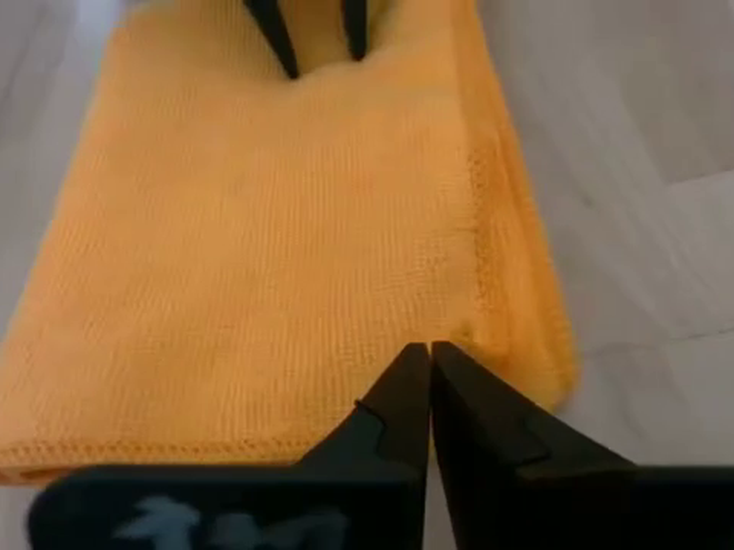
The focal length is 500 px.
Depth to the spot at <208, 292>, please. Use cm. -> roughly 14.6 centimetres
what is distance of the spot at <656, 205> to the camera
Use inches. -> roughly 5.6 inches
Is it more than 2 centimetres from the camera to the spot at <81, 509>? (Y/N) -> Y
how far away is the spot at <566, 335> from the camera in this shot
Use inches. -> roughly 5.0 inches
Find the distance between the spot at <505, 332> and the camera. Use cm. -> roughly 12.1 centimetres
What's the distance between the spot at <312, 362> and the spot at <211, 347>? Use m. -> roughly 0.030 metres
